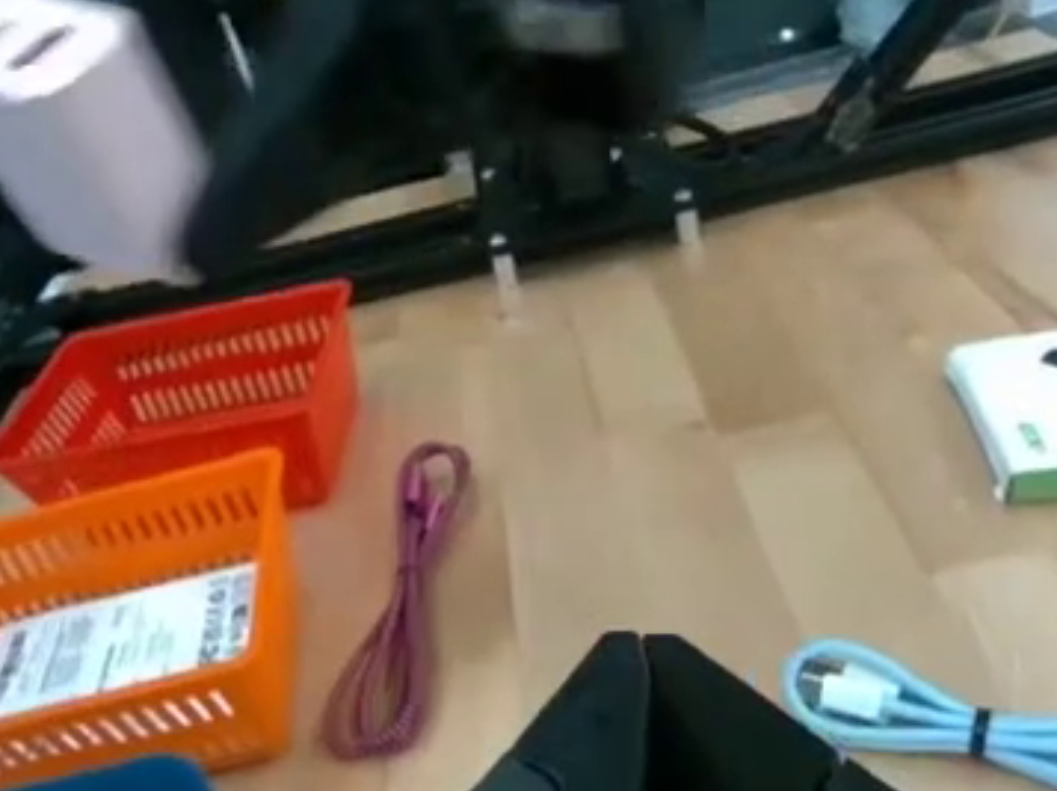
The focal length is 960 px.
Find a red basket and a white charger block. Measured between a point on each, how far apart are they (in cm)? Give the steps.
Red basket: pixel (176, 389), depth ~ 49.7 cm
White charger block: pixel (37, 69), depth ~ 17.3 cm
Gap in the image plane ~ 9.3 cm
Depth gap = 49.7 - 17.3 = 32.4 cm
Total distance = sqrt(gap in the image plane**2 + depth gap**2) = sqrt(9.3**2 + 32.4**2) = 33.7 cm
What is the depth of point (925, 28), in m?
0.502
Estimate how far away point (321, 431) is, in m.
0.412
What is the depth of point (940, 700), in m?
0.269
